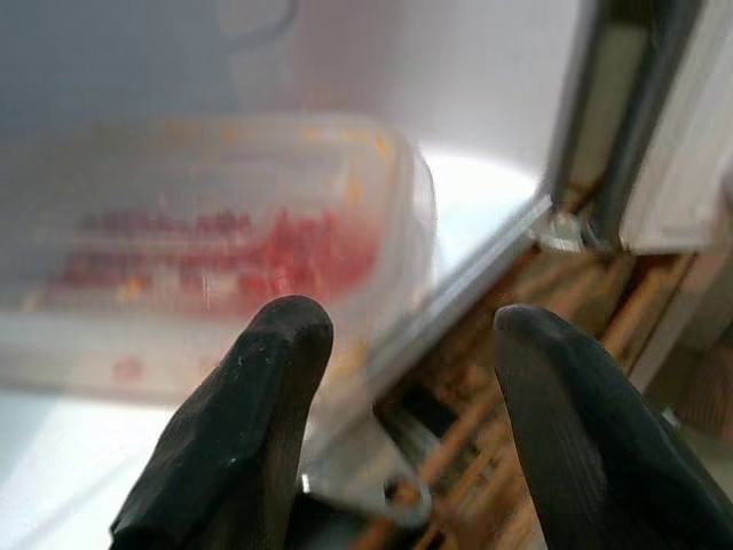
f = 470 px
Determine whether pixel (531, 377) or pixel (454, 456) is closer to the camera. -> Pixel (531, 377).
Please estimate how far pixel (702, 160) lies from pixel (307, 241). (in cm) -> 17.8 cm.
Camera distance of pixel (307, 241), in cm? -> 21.2 cm.
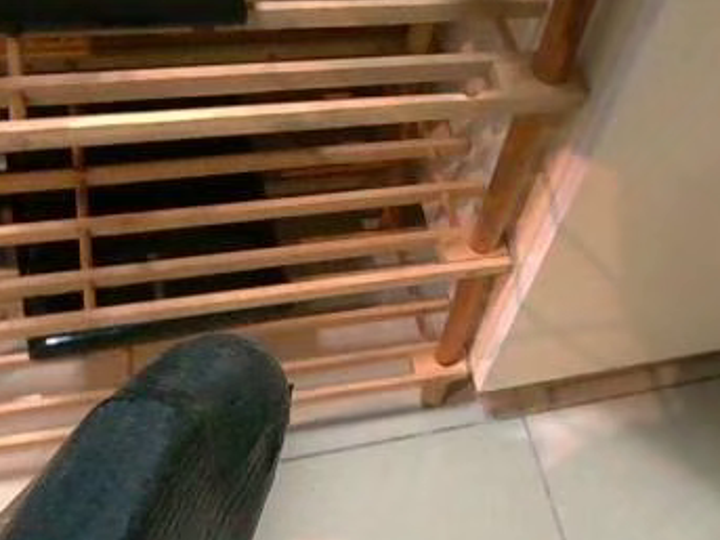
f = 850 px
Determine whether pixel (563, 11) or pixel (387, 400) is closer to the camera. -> Pixel (563, 11).
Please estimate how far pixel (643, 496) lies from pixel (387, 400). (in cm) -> 28.3 cm.
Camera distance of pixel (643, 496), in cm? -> 83.3 cm.
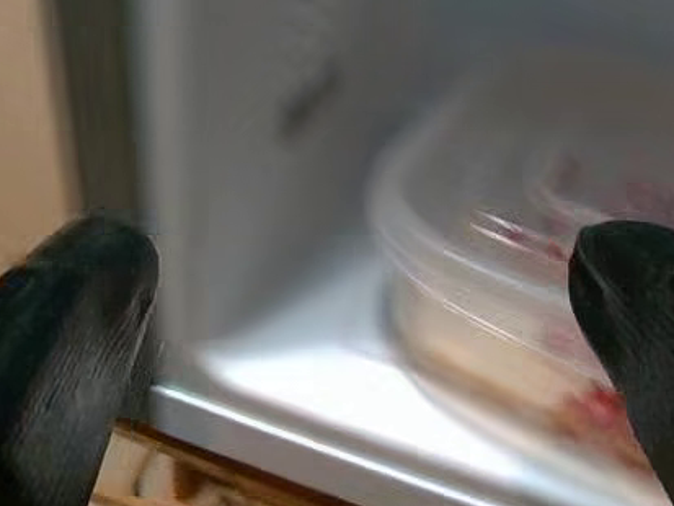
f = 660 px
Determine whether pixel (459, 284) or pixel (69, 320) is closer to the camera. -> Pixel (69, 320).
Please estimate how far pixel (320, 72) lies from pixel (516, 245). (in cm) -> 10.4 cm.
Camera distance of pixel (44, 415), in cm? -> 6.5 cm.
